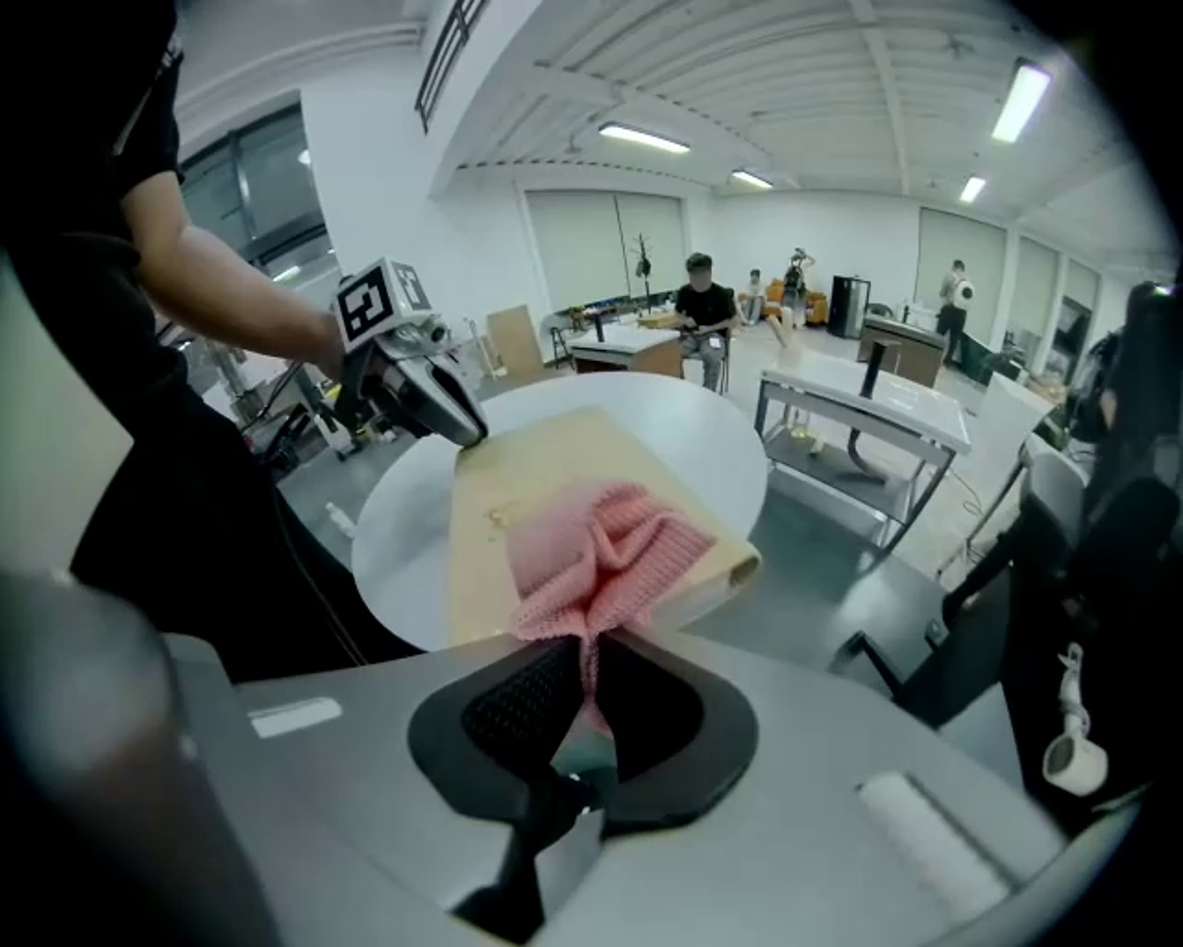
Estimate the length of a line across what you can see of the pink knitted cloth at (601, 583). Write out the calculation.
Real span ≈ 6.1 cm
Edges: (521, 523), (647, 618)
Span in the image = √((647 − 521)² + (618 − 523)²) = 158 px
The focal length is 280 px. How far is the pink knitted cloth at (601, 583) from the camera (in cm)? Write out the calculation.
Distance from the camera = focal length × real span / span in the image = 280 × 6.1 / 158 = 10.8 cm
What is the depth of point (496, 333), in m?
3.328
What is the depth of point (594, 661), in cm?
9.6
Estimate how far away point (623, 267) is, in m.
4.190
